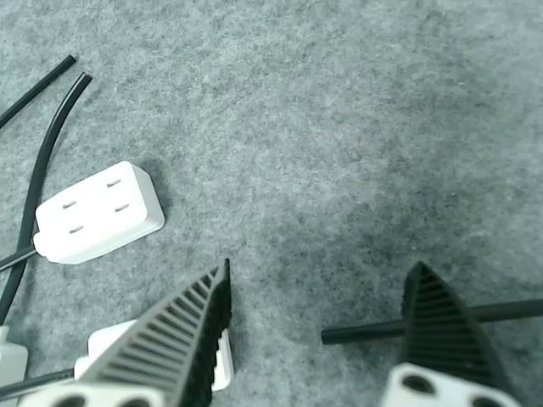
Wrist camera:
Straight-line distance, the surface at x=35, y=59 to the surface at x=288, y=195: 0.170m.
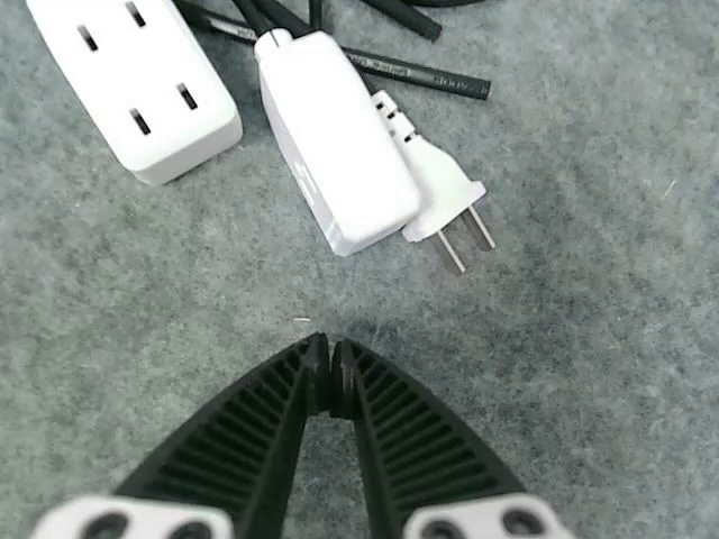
Straight-line distance, the surface at x=215, y=257 to the surface at x=138, y=128: 0.037m.
